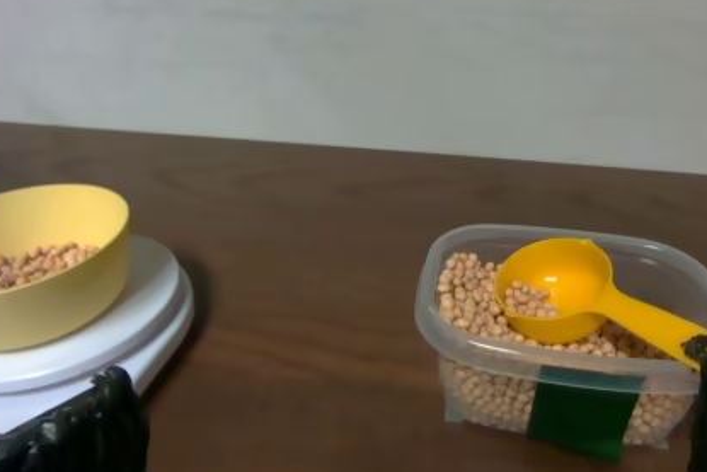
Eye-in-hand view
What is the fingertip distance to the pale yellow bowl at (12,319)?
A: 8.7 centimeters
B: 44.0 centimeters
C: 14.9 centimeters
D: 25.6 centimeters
D: 25.6 centimeters

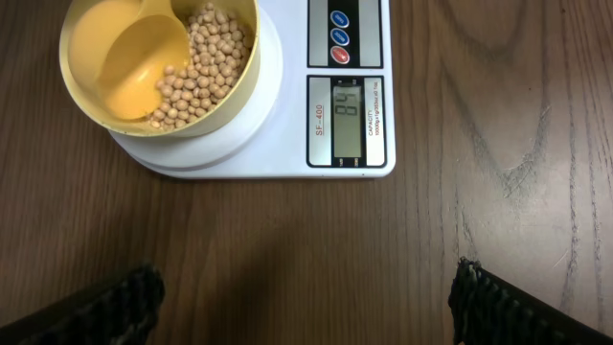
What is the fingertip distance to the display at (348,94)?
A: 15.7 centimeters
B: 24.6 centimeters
A: 15.7 centimeters

